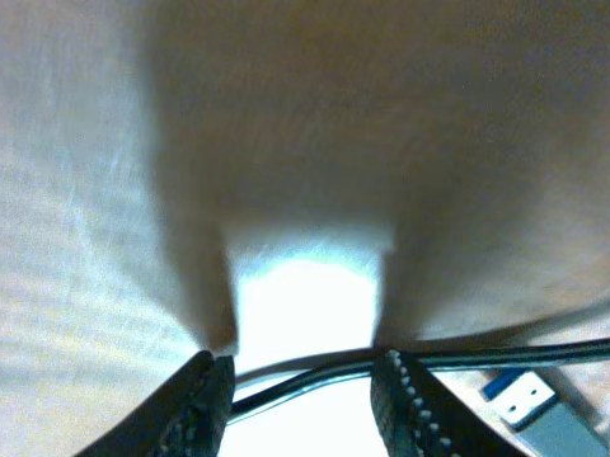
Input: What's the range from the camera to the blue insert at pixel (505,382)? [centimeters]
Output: 10.0 cm.
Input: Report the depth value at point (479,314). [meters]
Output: 0.092 m.
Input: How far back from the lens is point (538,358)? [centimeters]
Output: 9.6 cm.
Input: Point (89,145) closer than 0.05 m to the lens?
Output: Nope.
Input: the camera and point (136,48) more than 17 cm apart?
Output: Nope.
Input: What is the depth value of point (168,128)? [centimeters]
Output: 7.4 cm.
